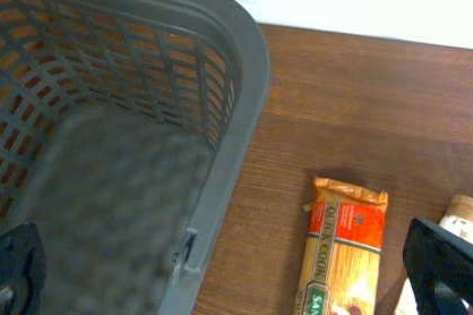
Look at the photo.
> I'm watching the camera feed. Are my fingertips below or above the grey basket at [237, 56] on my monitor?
below
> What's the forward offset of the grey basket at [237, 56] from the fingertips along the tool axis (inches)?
6.3 in
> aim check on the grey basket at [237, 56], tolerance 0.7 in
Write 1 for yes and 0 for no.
1
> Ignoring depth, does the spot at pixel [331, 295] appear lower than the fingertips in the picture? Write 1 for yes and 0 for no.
1
